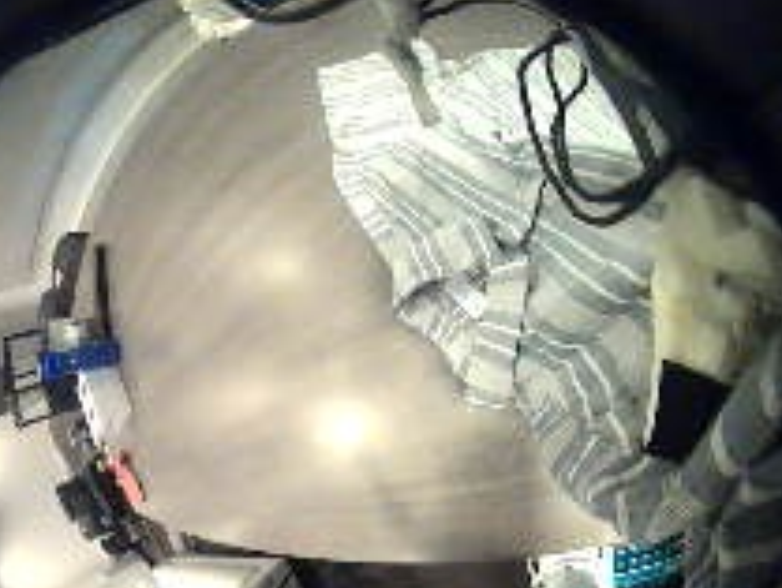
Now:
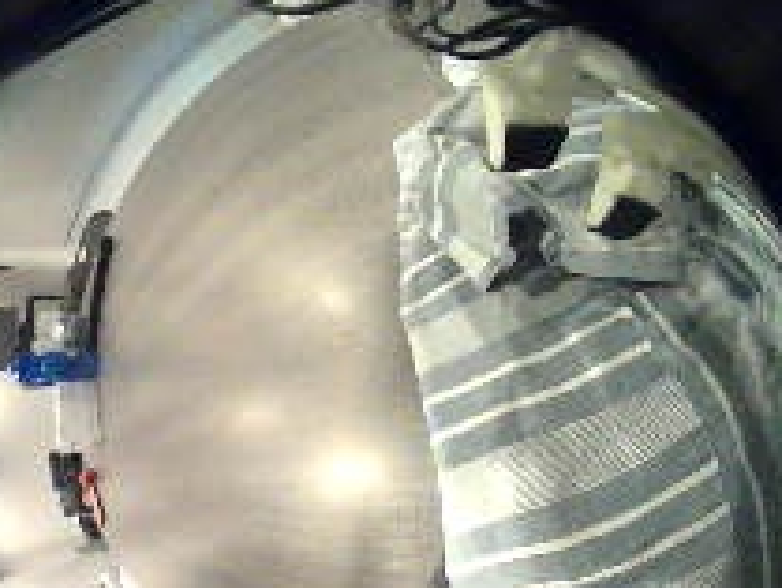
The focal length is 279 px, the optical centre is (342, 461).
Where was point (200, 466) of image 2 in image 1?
[256, 357]
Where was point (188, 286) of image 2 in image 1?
[220, 247]
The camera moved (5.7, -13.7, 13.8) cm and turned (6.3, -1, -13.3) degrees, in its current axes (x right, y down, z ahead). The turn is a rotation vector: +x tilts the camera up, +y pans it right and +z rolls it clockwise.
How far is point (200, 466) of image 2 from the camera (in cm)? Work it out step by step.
In image 1: (256, 357)
Lens distortion: too large to triangulate
Estimated depth ≈ 25.9 cm
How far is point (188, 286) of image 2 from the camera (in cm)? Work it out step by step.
In image 1: (220, 247)
Lens distortion: too large to triangulate
Estimated depth ≈ 23.8 cm
